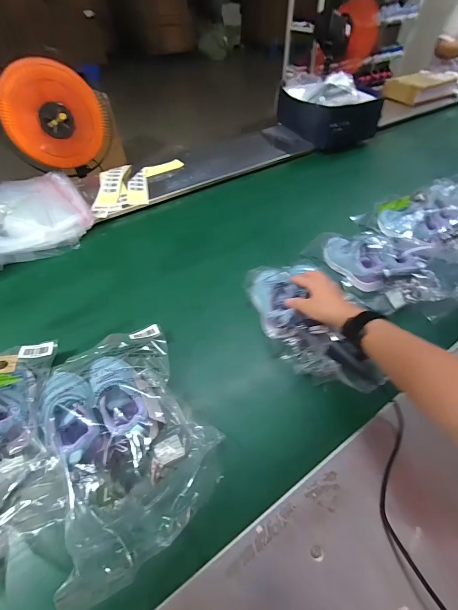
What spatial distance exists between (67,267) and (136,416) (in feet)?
1.593

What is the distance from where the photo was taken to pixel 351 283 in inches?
25.71

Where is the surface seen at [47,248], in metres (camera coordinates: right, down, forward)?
(-0.435, -0.135, 0.731)

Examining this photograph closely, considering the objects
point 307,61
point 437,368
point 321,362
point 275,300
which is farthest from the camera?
point 307,61

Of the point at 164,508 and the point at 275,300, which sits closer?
the point at 164,508

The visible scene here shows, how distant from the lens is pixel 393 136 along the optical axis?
153.6 centimetres

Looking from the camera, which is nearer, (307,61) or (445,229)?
(445,229)

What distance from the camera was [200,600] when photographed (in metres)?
0.311

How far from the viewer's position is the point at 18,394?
0.435 metres

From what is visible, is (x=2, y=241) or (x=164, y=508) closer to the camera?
(x=164, y=508)

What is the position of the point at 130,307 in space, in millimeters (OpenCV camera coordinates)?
(-217, 7, 665)

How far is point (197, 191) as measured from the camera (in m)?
0.912

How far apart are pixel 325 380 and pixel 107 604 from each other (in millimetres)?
394

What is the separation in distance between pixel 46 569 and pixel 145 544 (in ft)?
0.405

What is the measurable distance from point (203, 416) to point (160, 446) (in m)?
0.075

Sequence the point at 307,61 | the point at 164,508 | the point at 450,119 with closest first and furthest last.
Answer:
the point at 164,508 → the point at 450,119 → the point at 307,61

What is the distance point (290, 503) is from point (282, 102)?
1.276 meters

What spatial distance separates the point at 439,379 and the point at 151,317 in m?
0.490

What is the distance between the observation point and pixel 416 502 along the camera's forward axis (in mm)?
414

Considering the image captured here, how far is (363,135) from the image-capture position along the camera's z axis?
41.85 inches

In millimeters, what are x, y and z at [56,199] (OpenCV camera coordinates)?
(-458, -280, 812)

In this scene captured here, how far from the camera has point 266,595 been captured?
312mm

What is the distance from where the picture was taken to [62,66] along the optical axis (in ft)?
2.833
